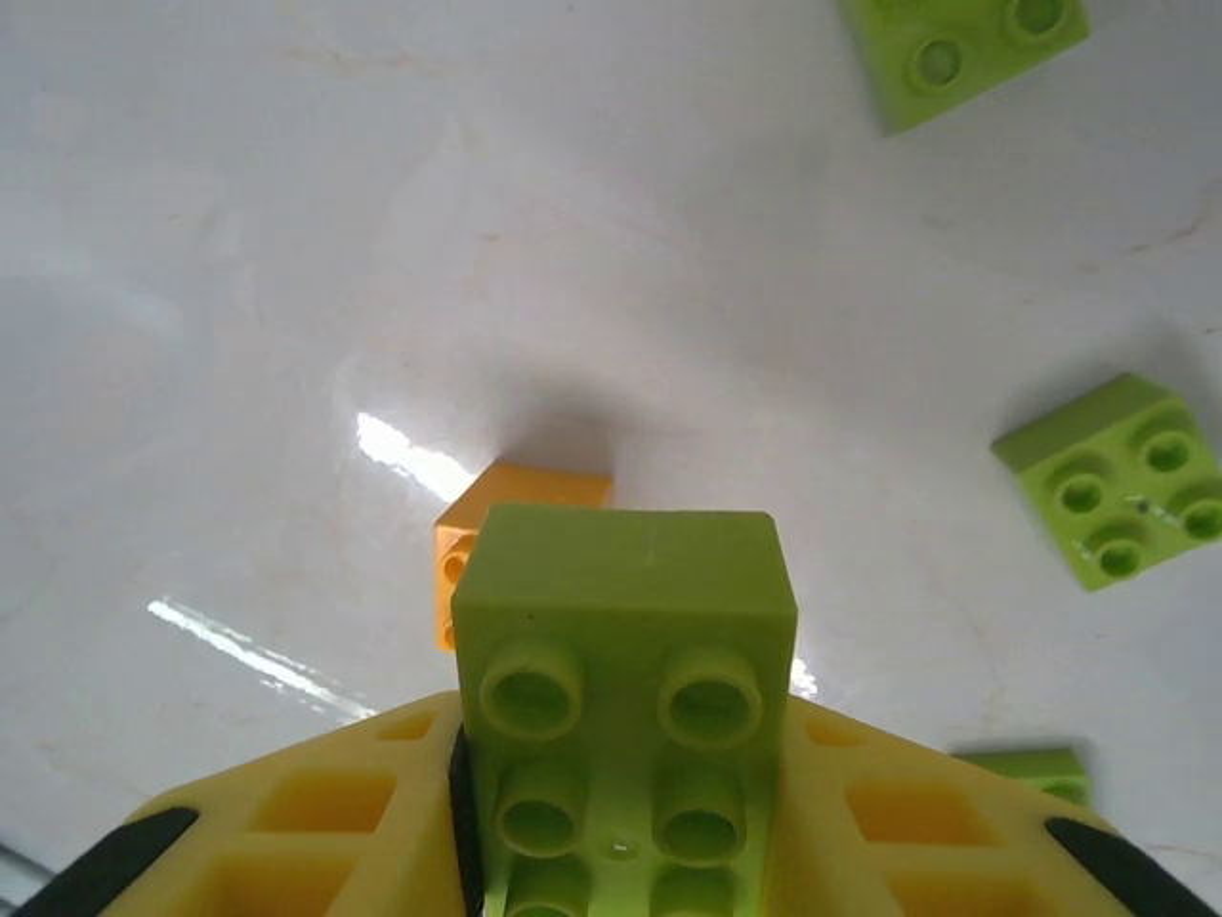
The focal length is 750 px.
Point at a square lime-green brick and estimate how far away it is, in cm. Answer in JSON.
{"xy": [625, 639], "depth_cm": 6.9}
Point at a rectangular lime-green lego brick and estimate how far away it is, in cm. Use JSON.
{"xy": [930, 52], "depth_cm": 13.0}
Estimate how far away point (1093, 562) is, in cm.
14.8
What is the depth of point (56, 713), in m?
0.251
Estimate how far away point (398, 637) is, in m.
0.214
